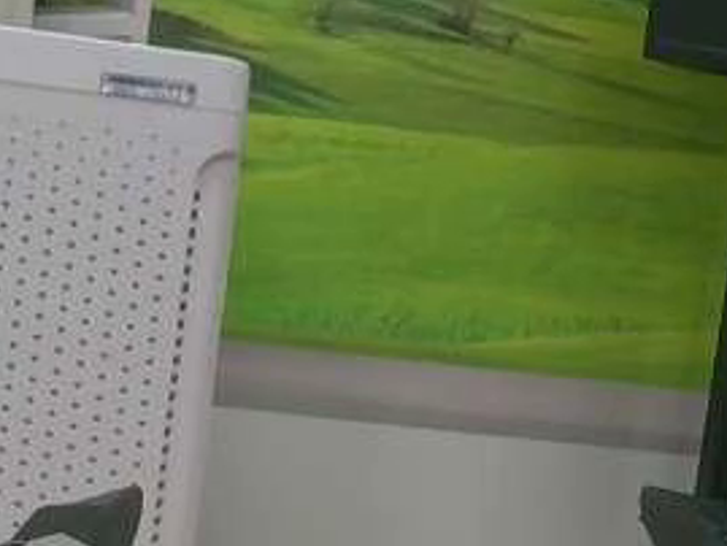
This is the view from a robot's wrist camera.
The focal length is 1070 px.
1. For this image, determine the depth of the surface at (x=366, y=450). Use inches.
53.6 inches.
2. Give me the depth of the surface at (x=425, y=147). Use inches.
52.7 inches.
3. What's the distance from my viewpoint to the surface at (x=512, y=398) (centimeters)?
137.3 centimeters.
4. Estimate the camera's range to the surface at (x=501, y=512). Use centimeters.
138.4 centimeters.
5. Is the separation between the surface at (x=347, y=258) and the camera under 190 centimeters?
Yes.
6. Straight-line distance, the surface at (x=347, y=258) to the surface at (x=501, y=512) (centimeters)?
38.6 centimeters.
